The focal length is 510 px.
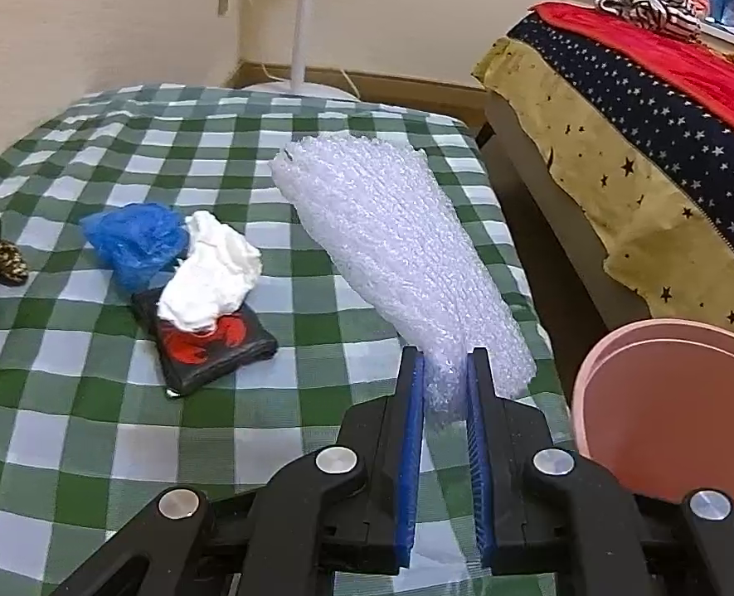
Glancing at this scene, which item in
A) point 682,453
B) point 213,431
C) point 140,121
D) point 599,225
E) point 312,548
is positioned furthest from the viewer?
point 599,225

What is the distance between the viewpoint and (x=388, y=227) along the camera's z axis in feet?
0.460

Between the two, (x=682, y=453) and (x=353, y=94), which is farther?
(x=353, y=94)

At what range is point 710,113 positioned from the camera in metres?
0.432

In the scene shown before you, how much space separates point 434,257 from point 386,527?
89mm

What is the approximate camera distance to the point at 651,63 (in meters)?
0.557

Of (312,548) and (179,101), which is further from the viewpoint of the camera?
(179,101)

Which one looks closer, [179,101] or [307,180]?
[307,180]

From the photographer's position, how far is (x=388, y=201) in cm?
14.6

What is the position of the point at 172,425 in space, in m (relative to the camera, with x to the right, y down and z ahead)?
(-0.098, 0.064, 0.237)

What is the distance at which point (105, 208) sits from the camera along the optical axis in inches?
14.37

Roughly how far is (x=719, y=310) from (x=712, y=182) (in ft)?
0.433

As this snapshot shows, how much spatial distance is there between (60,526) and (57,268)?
183 millimetres

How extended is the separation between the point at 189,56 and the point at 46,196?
2.467 ft

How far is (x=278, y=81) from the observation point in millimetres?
1436

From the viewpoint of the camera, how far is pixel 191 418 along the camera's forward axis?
0.242m

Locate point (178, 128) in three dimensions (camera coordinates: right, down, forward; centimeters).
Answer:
(-20.0, -16.7, 48.5)

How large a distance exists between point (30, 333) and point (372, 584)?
23.1 centimetres

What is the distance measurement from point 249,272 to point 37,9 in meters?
0.399

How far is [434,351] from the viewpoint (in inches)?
5.01

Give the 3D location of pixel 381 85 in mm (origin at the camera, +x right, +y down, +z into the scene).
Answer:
(32, -665, 1517)

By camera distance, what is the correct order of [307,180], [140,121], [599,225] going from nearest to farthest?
1. [307,180]
2. [140,121]
3. [599,225]

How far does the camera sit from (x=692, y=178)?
45.1cm
